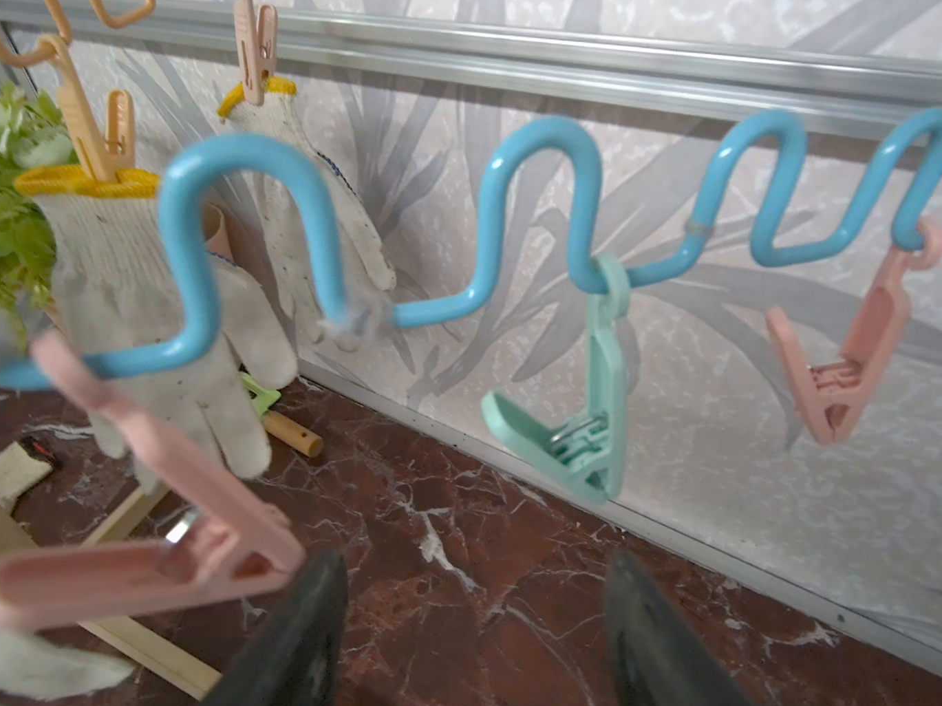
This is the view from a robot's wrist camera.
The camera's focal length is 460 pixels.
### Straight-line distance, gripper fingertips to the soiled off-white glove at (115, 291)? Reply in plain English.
The gap between the jaw tips and the soiled off-white glove at (115, 291) is about 26.1 cm.

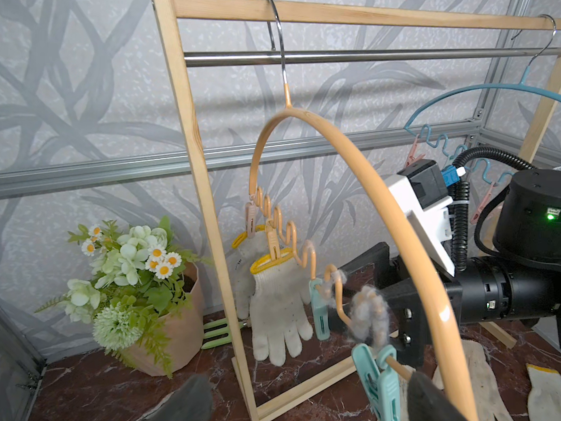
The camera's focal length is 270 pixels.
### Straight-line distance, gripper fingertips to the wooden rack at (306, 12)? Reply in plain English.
The gap between the jaw tips and the wooden rack is about 27.5 cm.

